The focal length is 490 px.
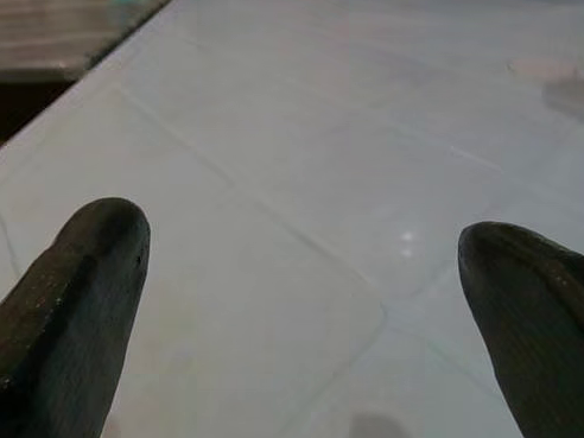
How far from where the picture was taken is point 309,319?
18.3cm

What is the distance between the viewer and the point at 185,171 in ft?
0.892

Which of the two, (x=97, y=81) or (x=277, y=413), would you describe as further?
(x=97, y=81)

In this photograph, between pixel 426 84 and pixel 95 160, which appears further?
pixel 426 84

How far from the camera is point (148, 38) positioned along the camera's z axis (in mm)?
477

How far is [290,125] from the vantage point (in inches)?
12.22

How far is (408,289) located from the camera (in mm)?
192

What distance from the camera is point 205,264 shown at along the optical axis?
0.686ft

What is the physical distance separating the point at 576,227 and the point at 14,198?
288 millimetres

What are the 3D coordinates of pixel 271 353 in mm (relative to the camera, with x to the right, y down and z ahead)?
(-8, 48, 171)

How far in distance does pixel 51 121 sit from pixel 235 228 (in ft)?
0.643

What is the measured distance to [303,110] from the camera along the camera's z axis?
327 millimetres

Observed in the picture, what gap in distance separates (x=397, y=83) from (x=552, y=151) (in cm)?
12.7

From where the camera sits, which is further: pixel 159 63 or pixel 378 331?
pixel 159 63

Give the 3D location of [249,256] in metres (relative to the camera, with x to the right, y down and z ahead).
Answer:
(-0.019, 0.017, 0.212)

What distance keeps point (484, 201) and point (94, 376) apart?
20.9 cm

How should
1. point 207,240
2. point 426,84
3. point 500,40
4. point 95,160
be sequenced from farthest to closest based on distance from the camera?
point 500,40, point 426,84, point 95,160, point 207,240

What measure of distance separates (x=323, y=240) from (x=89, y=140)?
18.7 cm

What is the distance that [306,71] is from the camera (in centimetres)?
38.4

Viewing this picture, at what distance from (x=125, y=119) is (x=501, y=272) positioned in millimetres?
304

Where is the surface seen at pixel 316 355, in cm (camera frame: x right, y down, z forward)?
(0.8, 4.8, 17.0)

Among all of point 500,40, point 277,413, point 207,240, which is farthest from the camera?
point 500,40

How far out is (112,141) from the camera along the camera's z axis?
30.7 centimetres
